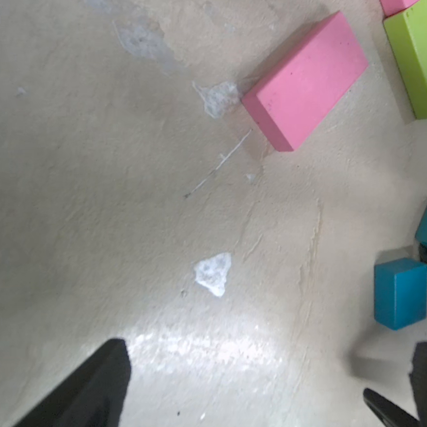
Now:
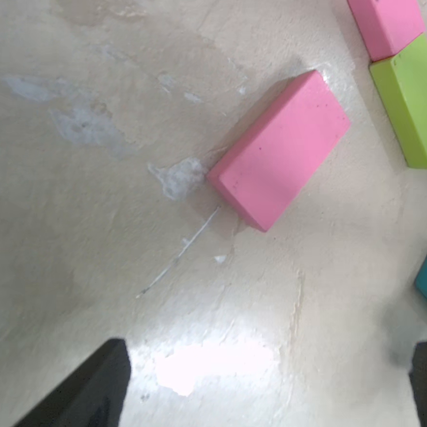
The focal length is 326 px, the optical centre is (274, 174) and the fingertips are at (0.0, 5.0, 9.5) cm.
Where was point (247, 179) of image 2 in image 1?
[280, 99]
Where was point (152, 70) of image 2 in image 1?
out of view
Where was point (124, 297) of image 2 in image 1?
[169, 198]
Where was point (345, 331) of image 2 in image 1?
[358, 262]
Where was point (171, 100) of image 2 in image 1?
[213, 27]
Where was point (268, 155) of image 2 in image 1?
[298, 81]
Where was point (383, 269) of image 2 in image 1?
[392, 210]
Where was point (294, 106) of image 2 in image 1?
[321, 41]
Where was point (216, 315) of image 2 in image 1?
[247, 228]
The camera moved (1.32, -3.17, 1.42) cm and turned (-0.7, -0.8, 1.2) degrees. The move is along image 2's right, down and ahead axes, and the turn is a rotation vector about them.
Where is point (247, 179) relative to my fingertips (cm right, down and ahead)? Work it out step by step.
Same point in image 1: (280, 99)
Lens distortion: small
Corrected for the turn = (280, 99) rotated by (0.7, 0.8, -1.2) degrees = (283, 95)
Disparity in y = 95 - 179 = -84 px
Pixels from centre = 95 - 174 = -79 px
Depth = (focal length * move down - pixels from centre * move ahead) / disparity = (326 * (-3.17) - (-79) * 1.42) / (-84) = (-1033.42 - (-112.18)) / (-84) = -921.24 / (-84) = 11.0 cm
Right of the camera = (x - centre x) * depth / focal length = (247 - 274) * 11.0 / 326 = -0.9 cm
Down from the camera = (y - centre y) * depth / focal length = (179 - 174) * 11.0 / 326 = 0.2 cm
Offset = (right, down, depth) - fingertips = (-0.9, 0.2, 11.0) - (0.0, 5.0, 9.5) = (-0.9, -4.8, 1.5) cm
Is that point where the fingertips would close? no
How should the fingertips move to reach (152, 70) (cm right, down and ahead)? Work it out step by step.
Same point in image 1: out of view, so can't triangulate
Depth ~ 11.4 cm
Right of the camera ~ -4.2 cm
Down from the camera ~ -3.4 cm
Offset = (right, down, depth) - fingertips = (-4.2, -3.4, 11.4) - (0.0, 5.0, 9.5) = (-4.2, -8.4, 1.9) cm
Is that point where the fingertips would close? no
